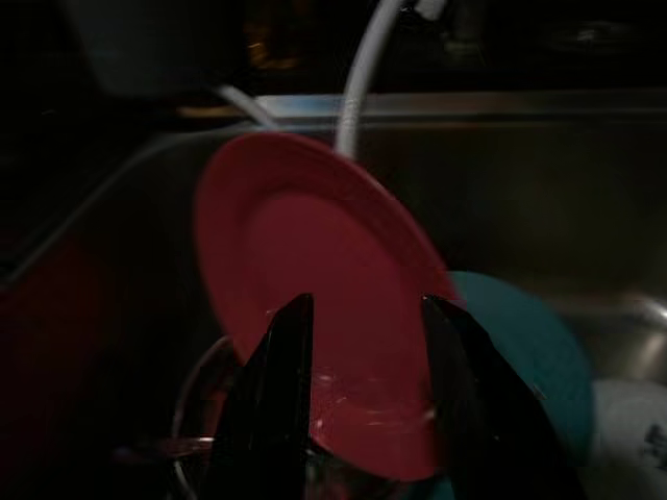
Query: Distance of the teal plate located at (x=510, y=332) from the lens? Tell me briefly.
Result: About 32.9 cm.
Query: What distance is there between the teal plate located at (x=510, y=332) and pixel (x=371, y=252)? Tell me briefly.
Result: Around 18.3 cm.
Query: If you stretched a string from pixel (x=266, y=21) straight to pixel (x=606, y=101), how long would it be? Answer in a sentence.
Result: It comes to 28.4 cm.
